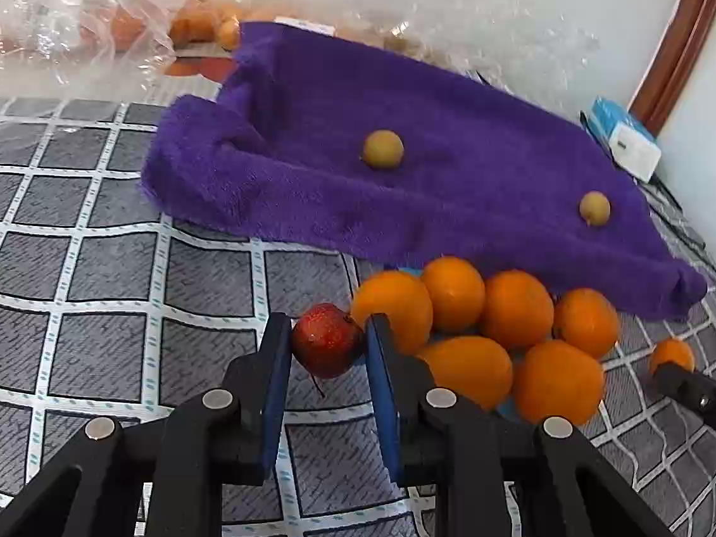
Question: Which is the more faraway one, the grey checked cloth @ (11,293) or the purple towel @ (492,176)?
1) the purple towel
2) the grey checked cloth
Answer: 1

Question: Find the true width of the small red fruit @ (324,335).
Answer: 2.1 centimeters

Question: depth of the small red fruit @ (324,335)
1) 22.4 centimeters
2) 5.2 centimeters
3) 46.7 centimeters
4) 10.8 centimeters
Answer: 4

